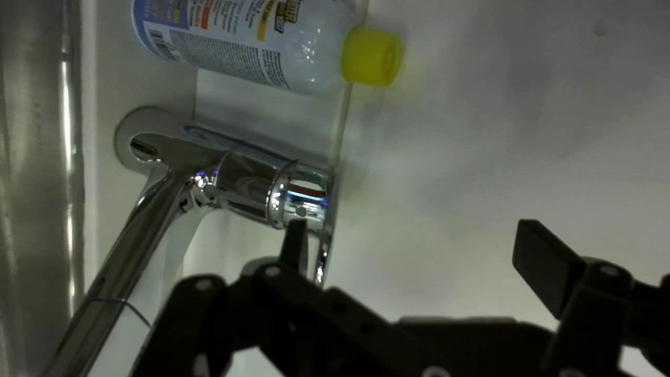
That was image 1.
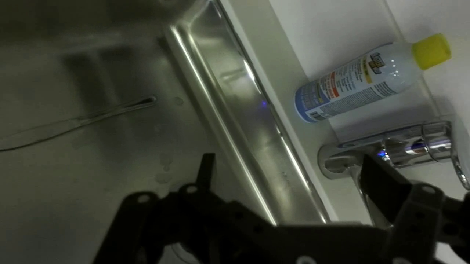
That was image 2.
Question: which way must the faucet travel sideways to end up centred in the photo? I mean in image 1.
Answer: right

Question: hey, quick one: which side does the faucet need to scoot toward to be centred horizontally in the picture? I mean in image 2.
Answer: left

